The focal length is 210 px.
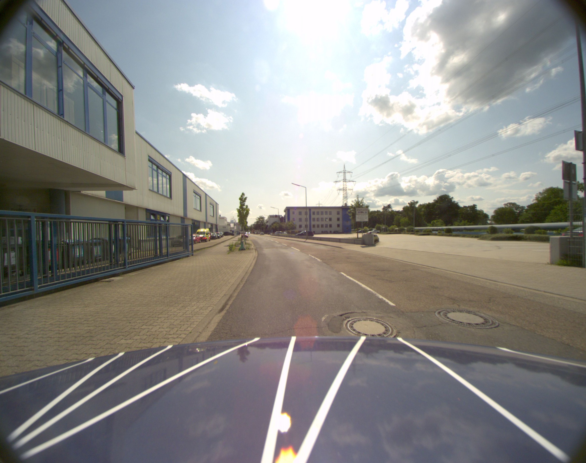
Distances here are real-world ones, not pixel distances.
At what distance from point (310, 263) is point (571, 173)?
9.31m

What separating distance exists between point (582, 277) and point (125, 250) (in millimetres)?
14325

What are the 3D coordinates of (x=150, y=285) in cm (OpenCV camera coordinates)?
(-456, 165, 655)

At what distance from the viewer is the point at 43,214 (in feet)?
37.4

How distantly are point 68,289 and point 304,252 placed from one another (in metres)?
11.4

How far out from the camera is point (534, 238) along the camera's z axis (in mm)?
18105

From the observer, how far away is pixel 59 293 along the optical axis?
18.1ft

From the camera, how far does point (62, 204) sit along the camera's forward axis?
11.3 m

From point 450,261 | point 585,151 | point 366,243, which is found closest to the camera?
point 585,151

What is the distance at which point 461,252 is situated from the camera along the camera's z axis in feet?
37.2

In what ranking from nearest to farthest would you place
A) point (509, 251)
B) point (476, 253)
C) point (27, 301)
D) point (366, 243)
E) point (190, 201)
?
point (27, 301)
point (476, 253)
point (509, 251)
point (366, 243)
point (190, 201)

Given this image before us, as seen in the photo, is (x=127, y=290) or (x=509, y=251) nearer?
(x=127, y=290)

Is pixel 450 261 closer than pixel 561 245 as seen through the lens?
No

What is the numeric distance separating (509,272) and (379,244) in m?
12.1

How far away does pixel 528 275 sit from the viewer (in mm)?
6059

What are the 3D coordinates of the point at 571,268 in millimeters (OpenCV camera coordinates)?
(8712, 1077, 6461)

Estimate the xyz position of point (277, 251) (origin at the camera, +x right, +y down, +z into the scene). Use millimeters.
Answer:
(-1330, 1451, 16828)

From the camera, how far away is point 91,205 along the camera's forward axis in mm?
13257

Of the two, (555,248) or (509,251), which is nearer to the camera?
(555,248)

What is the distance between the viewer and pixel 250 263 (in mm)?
11352

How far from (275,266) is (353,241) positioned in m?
11.6

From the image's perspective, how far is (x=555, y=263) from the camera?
6776 mm

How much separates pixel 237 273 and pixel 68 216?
11.3m
